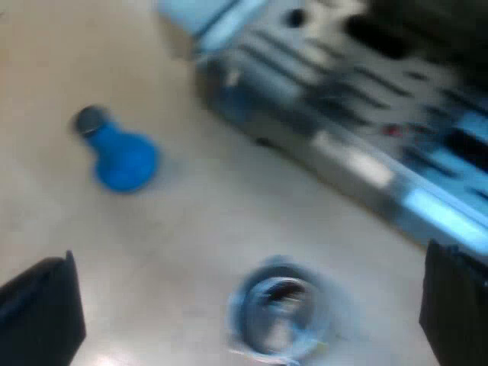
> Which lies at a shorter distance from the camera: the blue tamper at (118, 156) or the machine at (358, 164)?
The machine
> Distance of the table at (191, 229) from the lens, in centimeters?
34.8cm
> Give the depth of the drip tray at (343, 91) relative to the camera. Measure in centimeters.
31.0cm
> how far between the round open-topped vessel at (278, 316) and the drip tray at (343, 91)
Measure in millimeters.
153mm
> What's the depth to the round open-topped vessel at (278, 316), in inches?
11.7in
